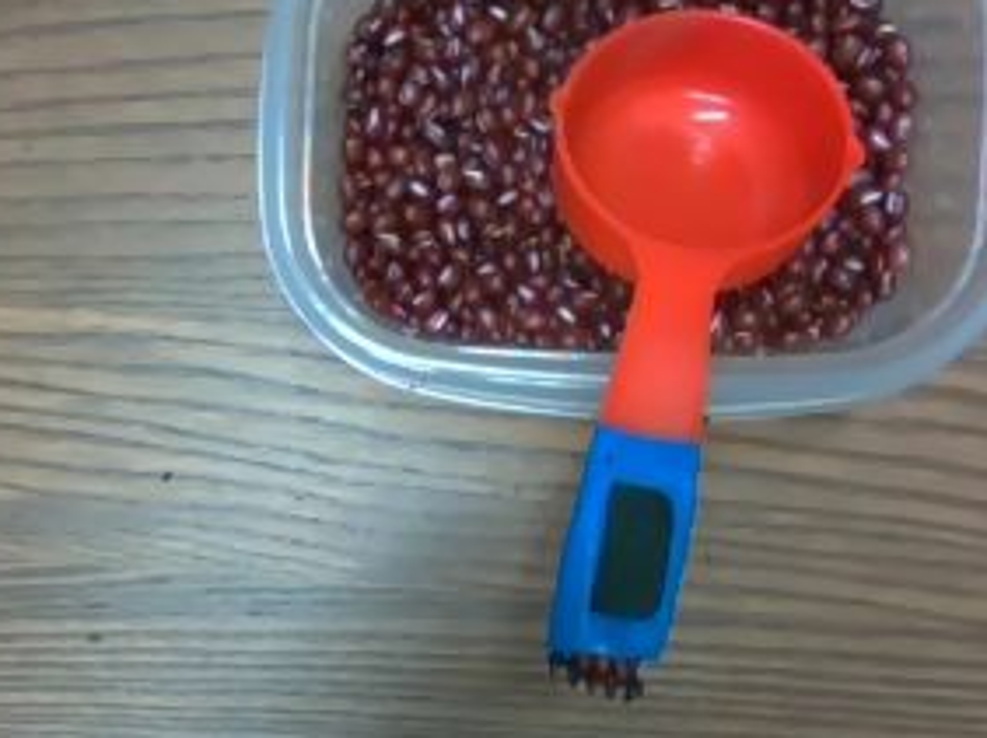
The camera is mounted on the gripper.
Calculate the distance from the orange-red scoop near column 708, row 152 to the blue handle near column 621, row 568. Estimated: 4 in.
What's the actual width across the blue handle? Best guess: 1 in.
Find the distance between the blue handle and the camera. 9 in from the camera.
